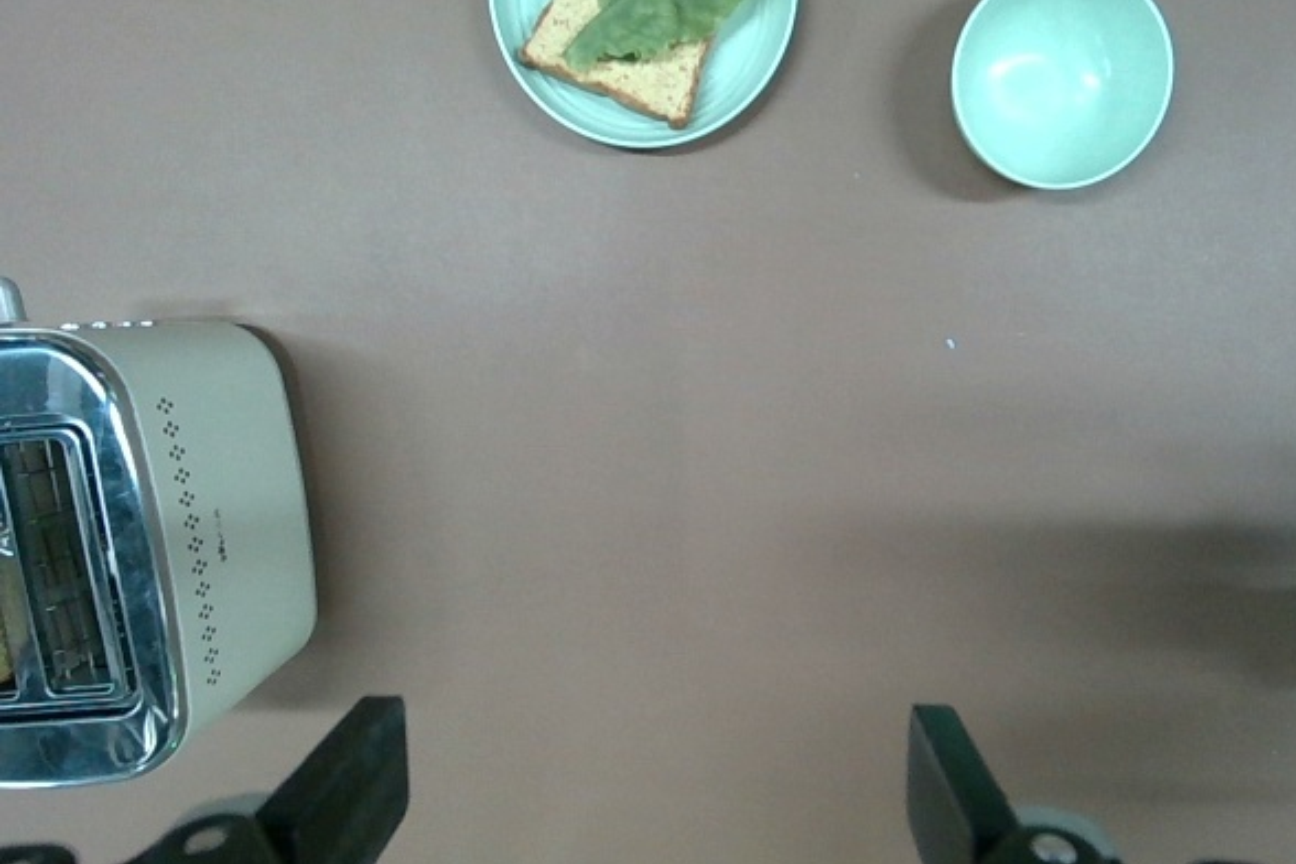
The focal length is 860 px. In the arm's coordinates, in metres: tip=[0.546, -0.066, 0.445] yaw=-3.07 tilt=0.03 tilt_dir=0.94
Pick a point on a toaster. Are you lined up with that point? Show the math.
Toaster: pixel (210, 530)
Going straight down, the gripper lands at: (710, 446)
Offset right in the image ≈ -0.287 m
Offset up in the image ≈ -0.029 m
Image right, in the arm's axes = (cos(yaw), sin(yaw)) = (cos(-3.07), sin(-3.07)) = (-0.997, -0.072)
Image up, in the arm's axes = (-sin(yaw), cos(yaw)) = (0.072, -0.997)
Move = offset right × image right + offset up × image up = -0.287 × (-0.997, -0.072) + (-0.029) × (0.072, -0.997) = (0.284, 0.050) m
Target = tip + move = (0.546, -0.066) + (0.284, 0.050) = (0.830, -0.016) m
Distance to move = √(0.284² + 0.050²) = 0.288 m
Lined up (within 0.02 m)? 0.288 ≥ 0.02, so no
